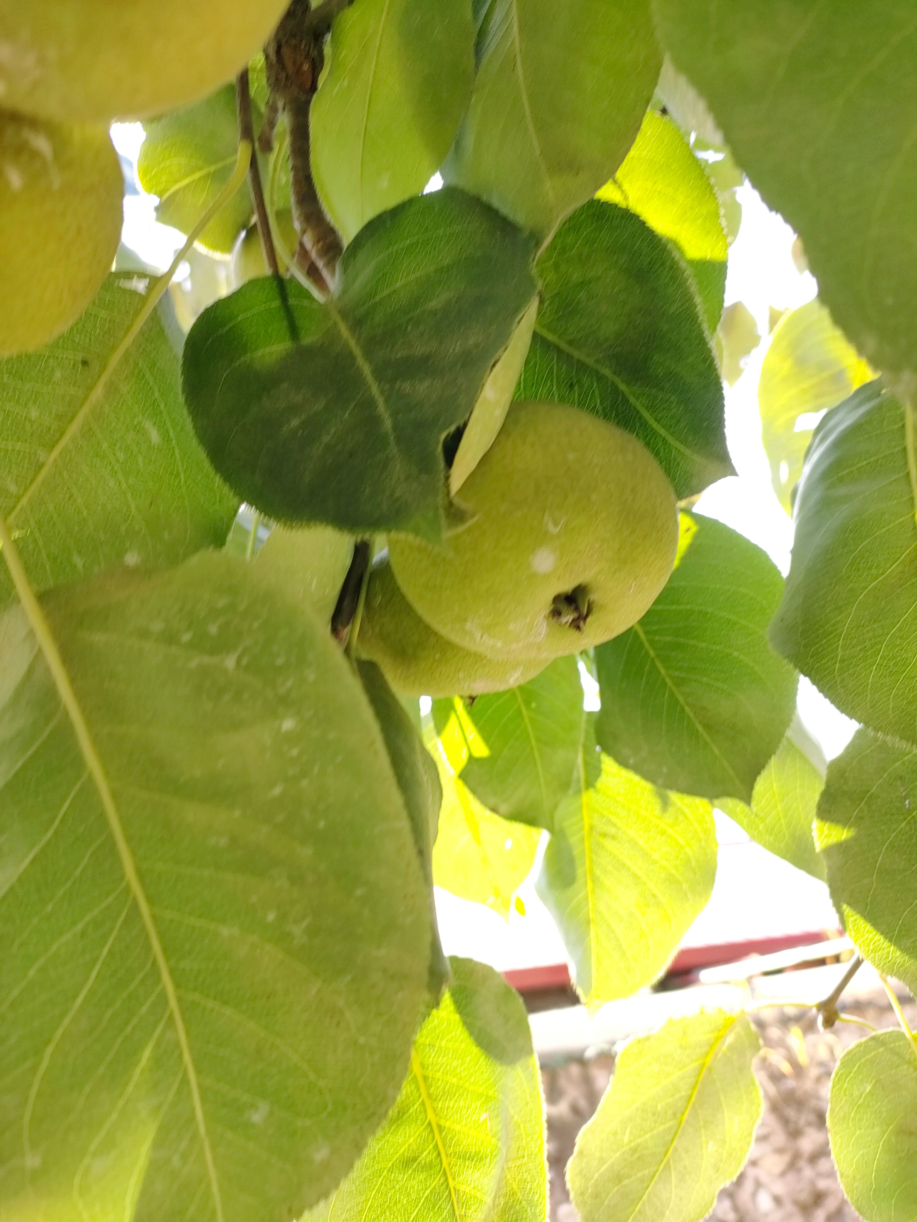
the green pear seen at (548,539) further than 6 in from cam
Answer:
yes
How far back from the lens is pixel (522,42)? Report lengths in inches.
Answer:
9.8 in
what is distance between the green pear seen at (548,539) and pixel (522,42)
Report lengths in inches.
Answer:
3.7 in
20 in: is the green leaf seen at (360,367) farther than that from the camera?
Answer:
no
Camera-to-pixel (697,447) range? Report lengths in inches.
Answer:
11.7 in
